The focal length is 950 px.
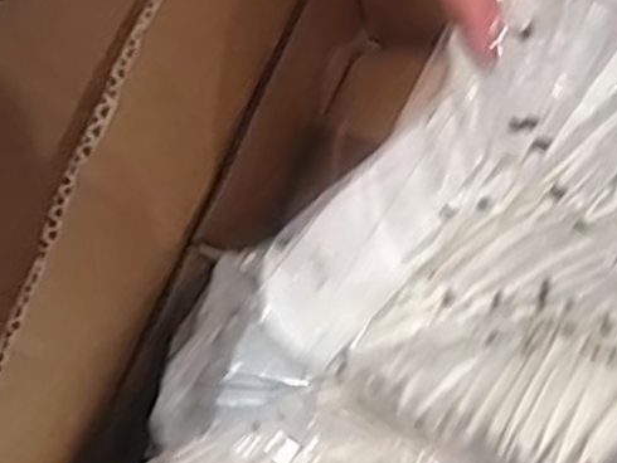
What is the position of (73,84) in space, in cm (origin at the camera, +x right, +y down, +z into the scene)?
(-8.6, -5.5, 35.8)

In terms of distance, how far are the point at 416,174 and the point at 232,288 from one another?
3.08 inches

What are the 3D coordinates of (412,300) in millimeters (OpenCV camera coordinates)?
(31, 20, 281)

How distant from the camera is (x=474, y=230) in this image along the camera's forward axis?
0.25 m

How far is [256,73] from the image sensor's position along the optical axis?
0.45 metres

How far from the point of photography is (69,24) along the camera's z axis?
34.8 centimetres

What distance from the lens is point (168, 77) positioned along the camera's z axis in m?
0.35

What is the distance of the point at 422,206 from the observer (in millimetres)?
269

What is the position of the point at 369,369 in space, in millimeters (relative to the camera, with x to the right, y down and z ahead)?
(19, 43, 301)

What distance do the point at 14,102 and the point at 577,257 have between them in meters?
0.20

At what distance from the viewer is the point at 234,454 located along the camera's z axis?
0.39 m

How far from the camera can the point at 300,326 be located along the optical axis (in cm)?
30.9

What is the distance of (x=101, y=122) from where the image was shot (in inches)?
12.28

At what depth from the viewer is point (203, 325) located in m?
0.31
